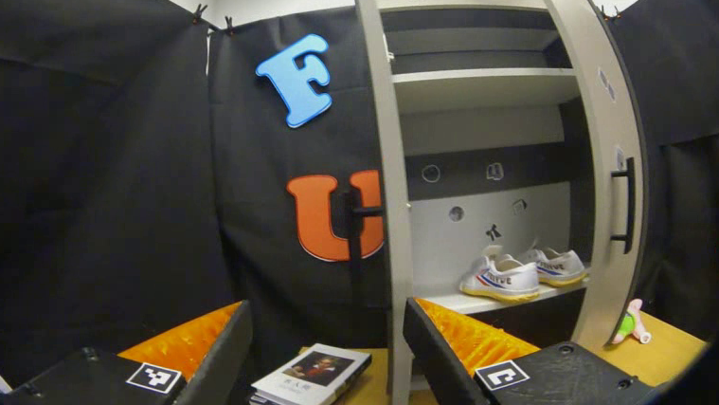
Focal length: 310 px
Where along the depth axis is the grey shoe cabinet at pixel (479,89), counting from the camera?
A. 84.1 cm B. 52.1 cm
B.
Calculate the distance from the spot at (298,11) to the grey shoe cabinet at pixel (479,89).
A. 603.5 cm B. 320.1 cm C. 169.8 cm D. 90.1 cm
D.
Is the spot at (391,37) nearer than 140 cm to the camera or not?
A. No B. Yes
B.
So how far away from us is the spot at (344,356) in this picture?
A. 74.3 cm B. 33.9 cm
A.
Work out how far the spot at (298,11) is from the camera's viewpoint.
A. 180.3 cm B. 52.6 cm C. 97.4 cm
C.
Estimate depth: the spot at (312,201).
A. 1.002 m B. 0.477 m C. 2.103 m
A.
